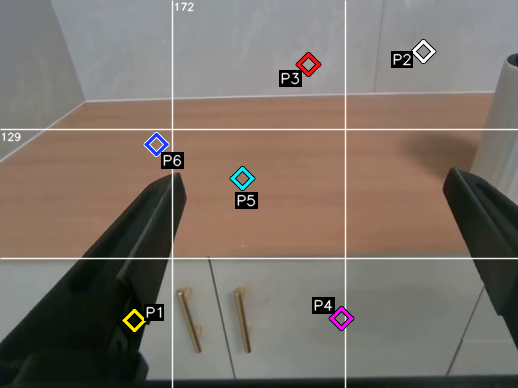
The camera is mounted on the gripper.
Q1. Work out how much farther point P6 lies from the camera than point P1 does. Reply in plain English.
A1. 63.7 centimetres more distance.

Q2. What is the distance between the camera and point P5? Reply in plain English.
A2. I'd estimate 60.3 centimetres.

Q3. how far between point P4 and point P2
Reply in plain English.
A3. Looks like 71.3 centimetres.

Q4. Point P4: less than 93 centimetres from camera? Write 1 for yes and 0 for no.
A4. 1

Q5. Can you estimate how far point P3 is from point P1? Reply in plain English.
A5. It comes to 90.4 centimetres.

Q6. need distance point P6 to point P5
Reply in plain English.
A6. Estimated: 23.4 centimetres.

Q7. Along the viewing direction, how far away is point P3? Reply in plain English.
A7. Its depth is about 90.4 centimetres.

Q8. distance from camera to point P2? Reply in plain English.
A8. Maybe 86.6 centimetres.

